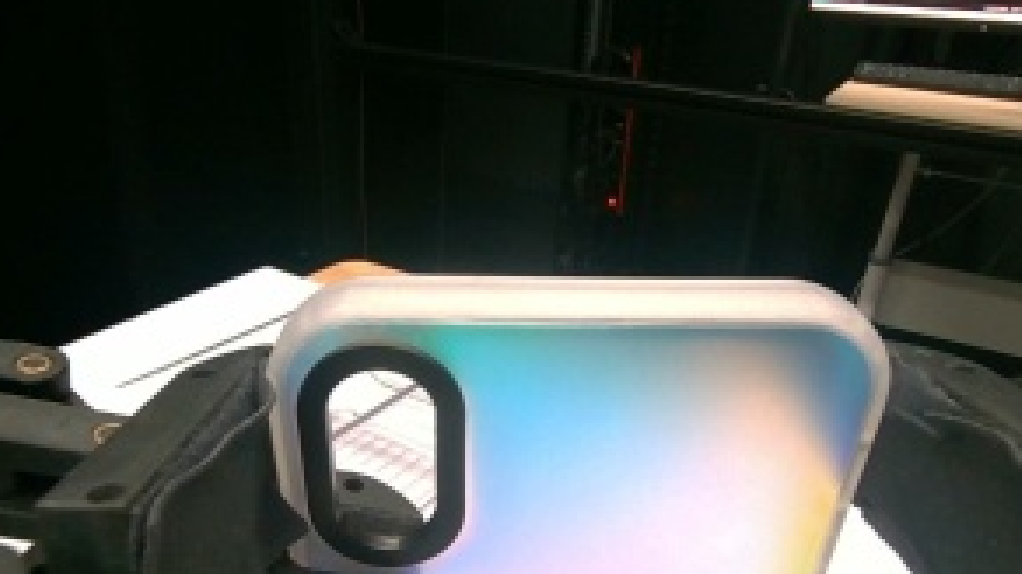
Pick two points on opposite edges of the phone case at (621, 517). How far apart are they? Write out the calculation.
True size ≈ 6.4 cm
Edge pixels: (309, 517), (841, 517)
Size in the image = 841 - 309 = 532 px
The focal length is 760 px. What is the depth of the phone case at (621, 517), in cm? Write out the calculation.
Depth = focal length × true size / size in the image = 760 × 6.4 / 532 = 9.1 cm
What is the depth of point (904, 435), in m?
0.084
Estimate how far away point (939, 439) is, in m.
0.078
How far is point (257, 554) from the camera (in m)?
0.087
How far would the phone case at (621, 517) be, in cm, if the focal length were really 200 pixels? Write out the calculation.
Depth = focal length × true size / size in the image = 200 × 6.4 / 532 = 2.4 cm
